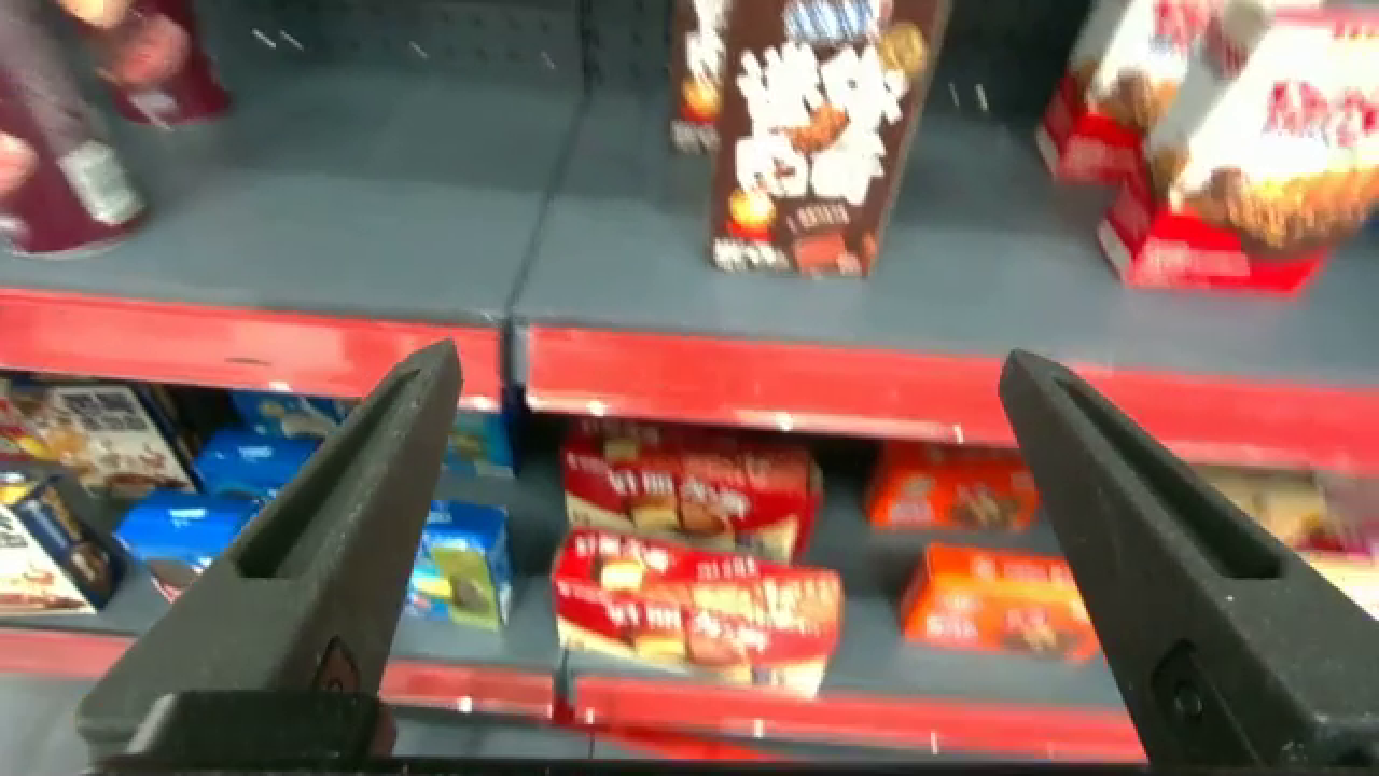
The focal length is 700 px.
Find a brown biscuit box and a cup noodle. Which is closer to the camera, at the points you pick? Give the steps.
Brown biscuit box: at (830, 57), depth: about 31.2 cm
Cup noodle: at (1252, 190), depth: about 36.2 cm
Compare the depths: 31.2 < 36.2
Closer to the camera: brown biscuit box
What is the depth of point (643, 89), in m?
0.539
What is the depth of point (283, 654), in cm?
6.6
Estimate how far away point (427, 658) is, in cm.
62.9
